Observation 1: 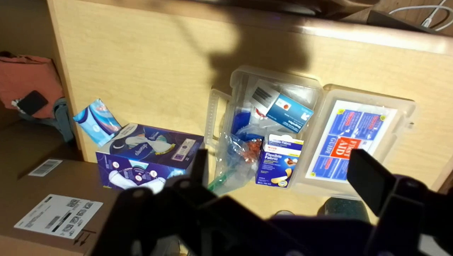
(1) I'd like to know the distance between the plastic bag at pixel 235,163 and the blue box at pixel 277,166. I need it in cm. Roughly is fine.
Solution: 9
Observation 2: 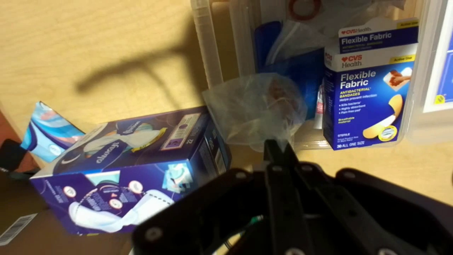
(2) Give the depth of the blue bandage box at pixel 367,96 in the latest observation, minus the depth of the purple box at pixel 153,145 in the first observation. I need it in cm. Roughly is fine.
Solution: -31
